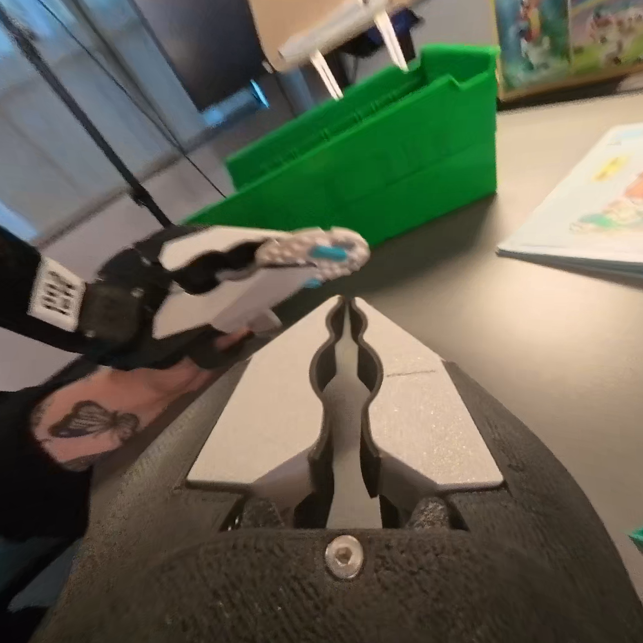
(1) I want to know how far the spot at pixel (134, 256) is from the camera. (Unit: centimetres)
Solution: About 22.6 centimetres.
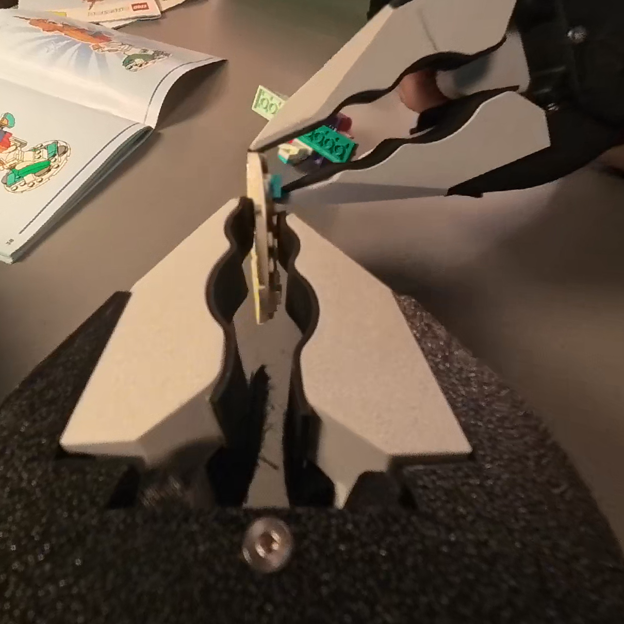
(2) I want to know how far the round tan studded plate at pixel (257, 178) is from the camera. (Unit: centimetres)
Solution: About 13.0 centimetres.
